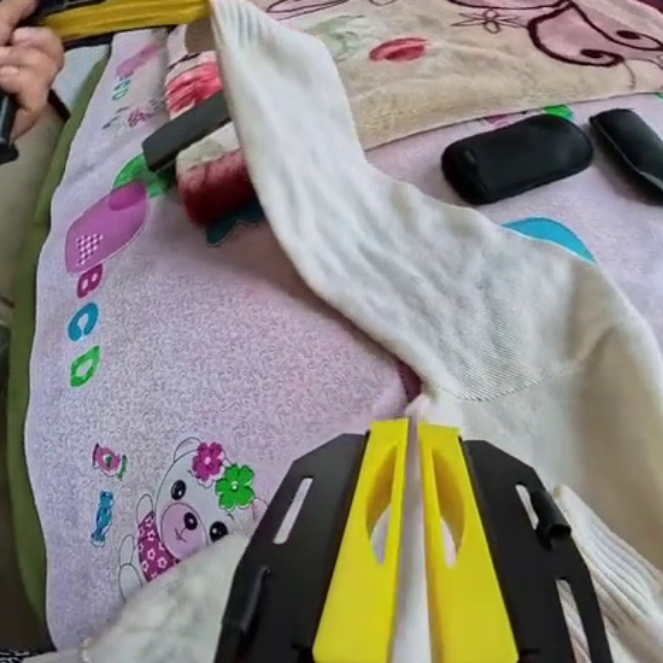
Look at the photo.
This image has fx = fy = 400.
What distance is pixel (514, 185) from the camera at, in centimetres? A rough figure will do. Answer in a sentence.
Along the camera's viewing axis, pixel (514, 185) is 38 centimetres out.
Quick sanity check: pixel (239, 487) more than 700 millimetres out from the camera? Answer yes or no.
No.
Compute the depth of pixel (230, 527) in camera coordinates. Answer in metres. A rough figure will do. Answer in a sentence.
The distance between the lens and pixel (230, 527) is 0.29 metres.
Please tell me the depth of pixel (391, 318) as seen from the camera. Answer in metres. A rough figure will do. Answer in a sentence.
In camera coordinates, pixel (391, 318) has a depth of 0.35 metres.
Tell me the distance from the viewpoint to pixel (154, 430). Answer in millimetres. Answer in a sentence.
Pixel (154, 430) sits 363 millimetres from the camera.
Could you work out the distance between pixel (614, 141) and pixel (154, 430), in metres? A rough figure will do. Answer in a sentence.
Measured in 3D, the distance from pixel (614, 141) to pixel (154, 430) is 0.60 metres.
